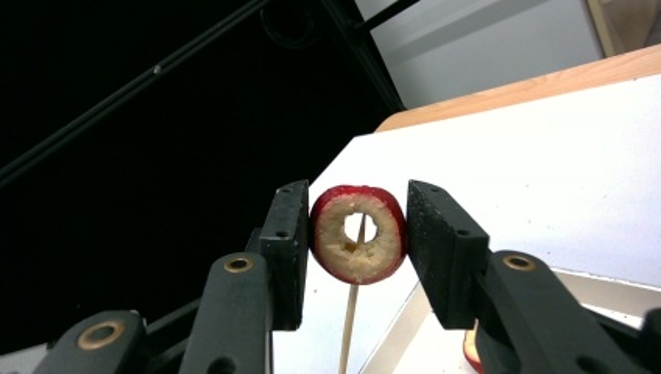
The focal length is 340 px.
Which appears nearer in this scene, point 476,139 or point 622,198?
point 622,198

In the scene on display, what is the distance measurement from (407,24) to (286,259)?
1.698 metres

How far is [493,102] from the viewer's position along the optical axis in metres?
0.447

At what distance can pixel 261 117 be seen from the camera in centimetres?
131.6

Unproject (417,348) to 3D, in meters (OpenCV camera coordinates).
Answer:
(0.057, 0.107, 0.222)

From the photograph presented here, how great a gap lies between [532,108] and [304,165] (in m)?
1.119

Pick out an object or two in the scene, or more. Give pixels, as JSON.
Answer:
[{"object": "red fruit ring", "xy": [335, 240]}, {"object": "skewer", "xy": [348, 328]}]

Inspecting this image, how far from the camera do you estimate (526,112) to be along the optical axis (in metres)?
0.355

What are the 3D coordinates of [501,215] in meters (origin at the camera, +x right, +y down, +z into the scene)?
(0.137, 0.023, 0.269)

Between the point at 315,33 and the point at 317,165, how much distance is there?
0.555 meters

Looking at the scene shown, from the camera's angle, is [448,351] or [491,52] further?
[491,52]

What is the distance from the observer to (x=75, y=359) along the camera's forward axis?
4.9 cm

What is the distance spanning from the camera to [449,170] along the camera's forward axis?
1.187 ft

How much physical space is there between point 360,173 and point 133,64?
954 millimetres

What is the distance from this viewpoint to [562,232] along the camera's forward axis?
22.4cm

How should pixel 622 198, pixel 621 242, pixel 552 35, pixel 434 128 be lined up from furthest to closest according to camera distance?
pixel 552 35 > pixel 434 128 > pixel 622 198 > pixel 621 242

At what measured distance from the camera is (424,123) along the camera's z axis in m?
0.492

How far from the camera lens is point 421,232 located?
0.291 feet
